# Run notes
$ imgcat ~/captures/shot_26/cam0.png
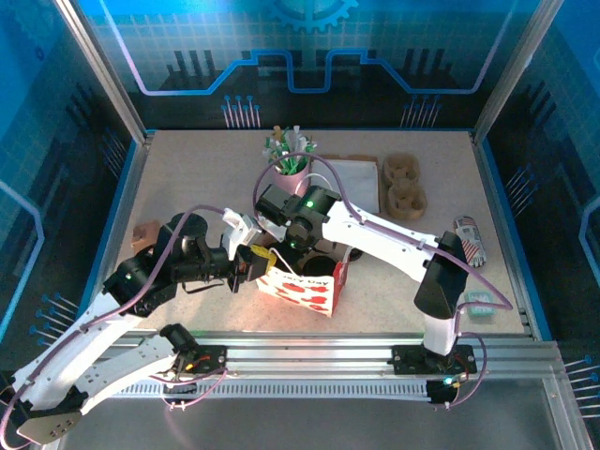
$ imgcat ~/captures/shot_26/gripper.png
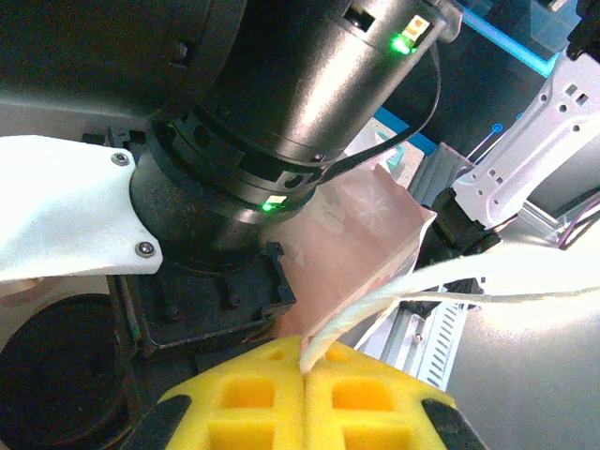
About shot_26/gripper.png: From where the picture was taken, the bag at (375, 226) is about 8.9 inches away.
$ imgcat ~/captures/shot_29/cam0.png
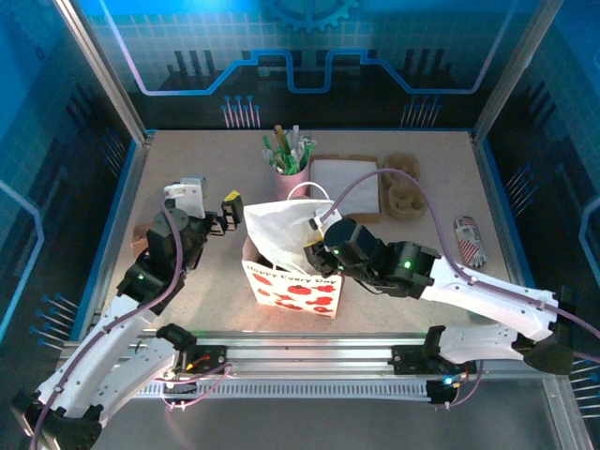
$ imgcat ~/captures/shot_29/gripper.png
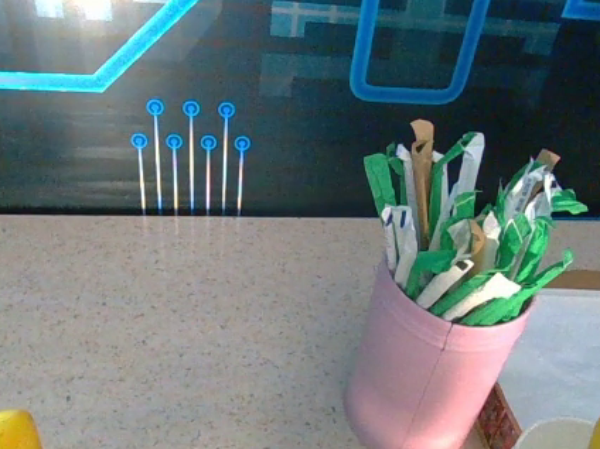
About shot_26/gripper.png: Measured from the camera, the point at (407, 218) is 8.1 inches away.
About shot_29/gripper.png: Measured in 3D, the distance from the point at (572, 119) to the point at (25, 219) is 25.3 inches.
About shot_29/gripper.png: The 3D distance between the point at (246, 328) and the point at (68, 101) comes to 11.6 inches.
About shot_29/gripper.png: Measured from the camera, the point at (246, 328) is 20.0 inches away.
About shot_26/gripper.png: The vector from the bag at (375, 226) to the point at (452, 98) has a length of 22.7 inches.
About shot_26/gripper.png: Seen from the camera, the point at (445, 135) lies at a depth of 29.0 inches.
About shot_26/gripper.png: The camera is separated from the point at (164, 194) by 4.4 inches.
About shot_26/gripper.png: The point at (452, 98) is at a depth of 27.1 inches.
